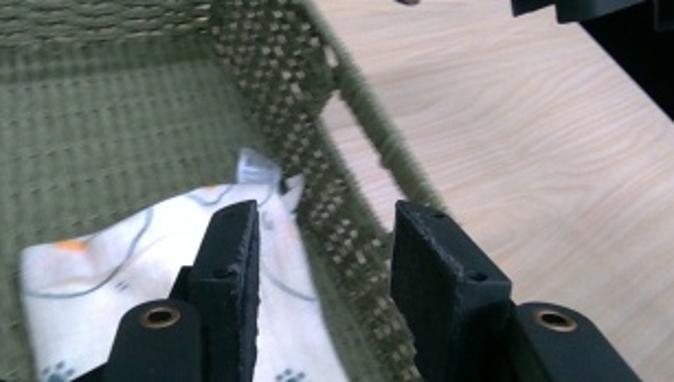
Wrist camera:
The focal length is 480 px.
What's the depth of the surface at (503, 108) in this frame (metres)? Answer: 0.489 m
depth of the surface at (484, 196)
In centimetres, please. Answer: 41.0 cm
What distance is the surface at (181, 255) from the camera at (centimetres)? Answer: 24.9 cm
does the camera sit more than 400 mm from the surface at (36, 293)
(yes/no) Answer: no
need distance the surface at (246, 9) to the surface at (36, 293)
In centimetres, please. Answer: 21.4 cm
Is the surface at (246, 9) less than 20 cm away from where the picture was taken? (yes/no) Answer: no
